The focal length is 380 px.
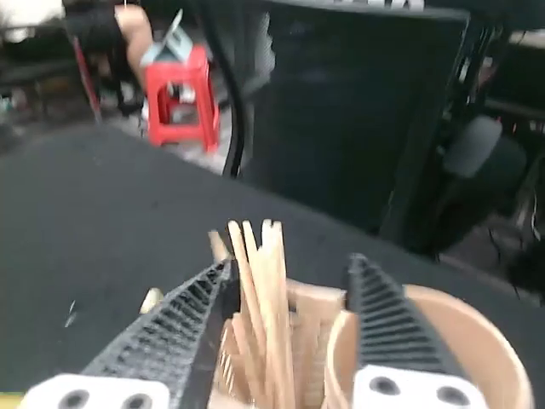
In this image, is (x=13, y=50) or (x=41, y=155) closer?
(x=41, y=155)

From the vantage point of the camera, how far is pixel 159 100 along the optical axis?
1.63 m

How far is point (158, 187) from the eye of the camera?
0.48 meters

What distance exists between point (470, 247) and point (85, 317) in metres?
1.18

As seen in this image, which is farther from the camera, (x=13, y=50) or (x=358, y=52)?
(x=13, y=50)

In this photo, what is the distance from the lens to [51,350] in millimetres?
327

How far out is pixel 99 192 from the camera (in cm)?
47.2

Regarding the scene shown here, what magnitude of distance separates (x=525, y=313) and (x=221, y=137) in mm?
1525

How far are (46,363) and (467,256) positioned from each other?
1.19m

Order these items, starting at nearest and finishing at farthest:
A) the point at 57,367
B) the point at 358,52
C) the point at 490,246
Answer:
the point at 57,367 < the point at 358,52 < the point at 490,246

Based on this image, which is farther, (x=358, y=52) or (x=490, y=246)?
(x=490, y=246)

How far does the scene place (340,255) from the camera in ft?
1.38

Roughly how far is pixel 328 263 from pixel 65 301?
10.17 inches

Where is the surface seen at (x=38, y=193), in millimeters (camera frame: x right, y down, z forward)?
(-292, -13, 465)

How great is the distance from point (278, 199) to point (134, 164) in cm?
20.0

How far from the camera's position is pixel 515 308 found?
378 millimetres

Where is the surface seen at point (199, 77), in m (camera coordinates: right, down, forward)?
(-0.328, -0.518, 1.561)

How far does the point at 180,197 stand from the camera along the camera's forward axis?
1.553 feet

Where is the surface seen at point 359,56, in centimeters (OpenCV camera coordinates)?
(10.1, -18.9, 49.2)

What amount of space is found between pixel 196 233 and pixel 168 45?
1.41m

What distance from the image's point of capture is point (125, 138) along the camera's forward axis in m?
0.55

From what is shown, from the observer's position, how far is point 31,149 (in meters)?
0.52

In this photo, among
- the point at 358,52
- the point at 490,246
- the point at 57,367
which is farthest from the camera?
the point at 490,246
